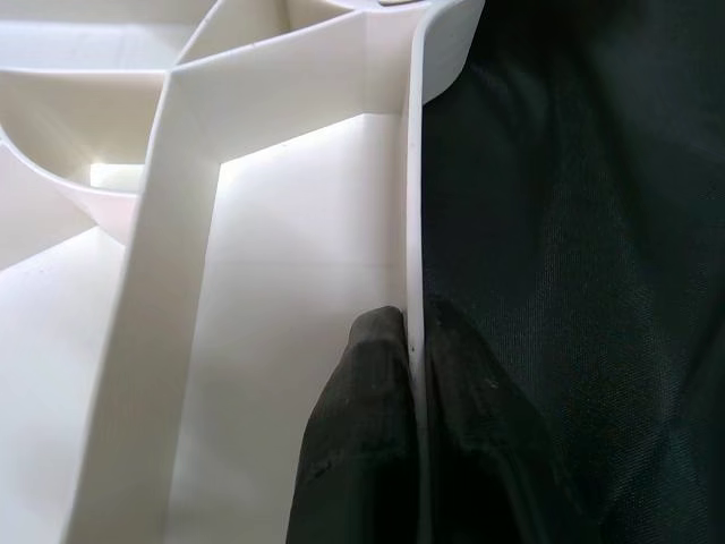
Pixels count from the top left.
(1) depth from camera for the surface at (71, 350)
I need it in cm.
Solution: 13.9 cm.
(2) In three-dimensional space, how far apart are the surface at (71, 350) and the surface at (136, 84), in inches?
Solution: 3.2 in.
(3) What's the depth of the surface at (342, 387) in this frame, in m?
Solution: 0.068 m.
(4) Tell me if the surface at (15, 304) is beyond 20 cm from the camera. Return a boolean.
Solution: False
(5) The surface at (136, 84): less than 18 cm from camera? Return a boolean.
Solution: True
